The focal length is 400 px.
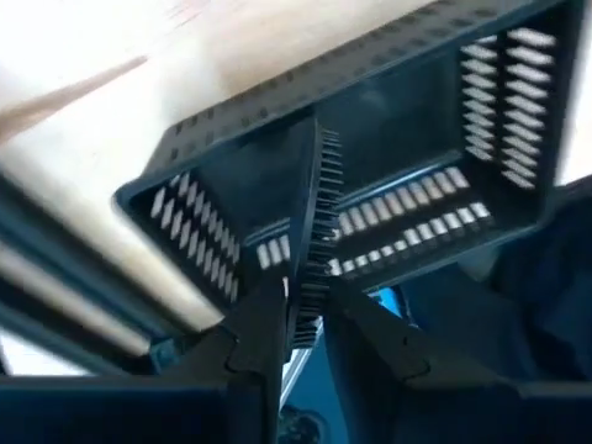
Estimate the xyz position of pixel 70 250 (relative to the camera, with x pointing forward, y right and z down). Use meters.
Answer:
(0.182, -0.108, 0.014)

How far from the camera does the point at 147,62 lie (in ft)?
0.493

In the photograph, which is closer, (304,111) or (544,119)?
(304,111)

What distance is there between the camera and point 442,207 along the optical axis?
0.667ft

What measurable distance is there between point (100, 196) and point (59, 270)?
0.133ft

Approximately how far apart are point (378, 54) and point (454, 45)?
0.024m

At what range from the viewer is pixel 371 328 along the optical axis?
0.073m

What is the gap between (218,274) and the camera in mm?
183

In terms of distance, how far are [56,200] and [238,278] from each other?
0.314ft

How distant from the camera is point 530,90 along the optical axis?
14.9cm

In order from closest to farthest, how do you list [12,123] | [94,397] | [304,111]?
[94,397] < [304,111] < [12,123]

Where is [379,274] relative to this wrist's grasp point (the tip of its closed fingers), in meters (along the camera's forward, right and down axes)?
(0.088, 0.039, 0.005)

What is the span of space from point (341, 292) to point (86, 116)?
0.431ft

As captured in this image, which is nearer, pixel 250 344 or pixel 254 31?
pixel 250 344

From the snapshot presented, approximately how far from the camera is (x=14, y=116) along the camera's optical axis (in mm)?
149

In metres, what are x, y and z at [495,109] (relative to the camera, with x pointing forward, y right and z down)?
(0.168, 0.080, -0.046)

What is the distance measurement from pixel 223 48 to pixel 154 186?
61 mm

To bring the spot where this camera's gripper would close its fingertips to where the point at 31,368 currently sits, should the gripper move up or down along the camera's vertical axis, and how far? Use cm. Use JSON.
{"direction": "down", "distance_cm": 6.9}

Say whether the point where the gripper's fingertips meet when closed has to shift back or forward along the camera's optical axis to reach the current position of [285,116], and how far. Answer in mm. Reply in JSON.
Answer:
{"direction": "forward", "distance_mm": 19}

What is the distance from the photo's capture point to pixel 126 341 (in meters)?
0.235

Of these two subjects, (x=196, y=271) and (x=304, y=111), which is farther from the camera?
(x=196, y=271)

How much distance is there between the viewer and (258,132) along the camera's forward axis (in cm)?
13.0

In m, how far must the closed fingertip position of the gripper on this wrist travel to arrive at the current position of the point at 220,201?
0.097

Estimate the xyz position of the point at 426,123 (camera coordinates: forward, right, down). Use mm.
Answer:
(192, 60, -46)

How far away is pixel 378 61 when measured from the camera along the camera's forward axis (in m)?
0.133

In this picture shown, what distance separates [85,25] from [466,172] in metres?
0.179

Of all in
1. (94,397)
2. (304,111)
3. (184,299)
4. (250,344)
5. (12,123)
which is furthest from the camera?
(184,299)
